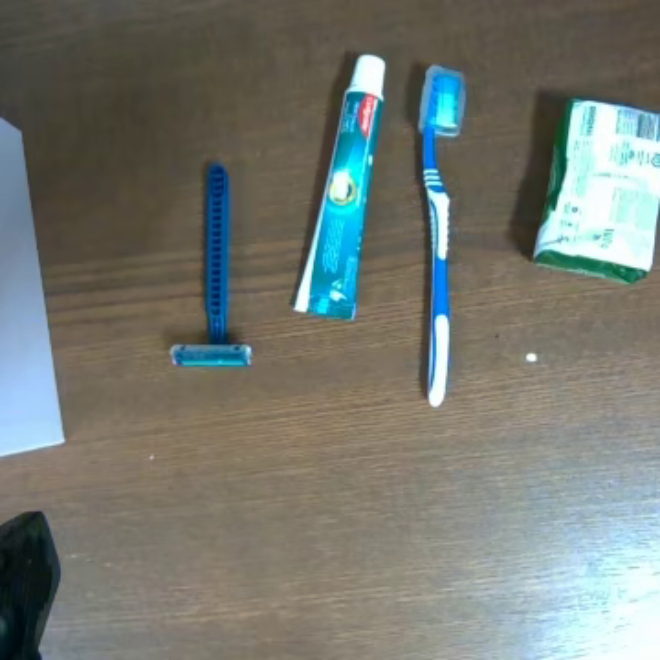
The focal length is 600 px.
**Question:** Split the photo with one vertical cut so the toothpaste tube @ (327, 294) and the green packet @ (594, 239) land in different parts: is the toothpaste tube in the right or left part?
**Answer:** Left

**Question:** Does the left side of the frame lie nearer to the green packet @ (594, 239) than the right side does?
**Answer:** No

